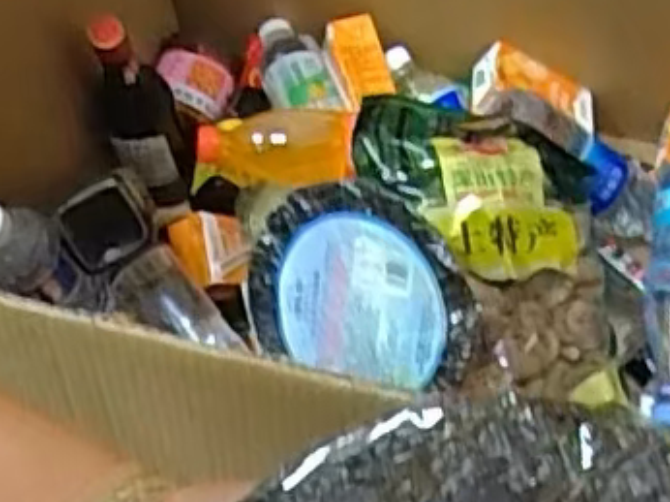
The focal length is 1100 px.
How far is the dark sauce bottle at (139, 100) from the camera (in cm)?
95.0
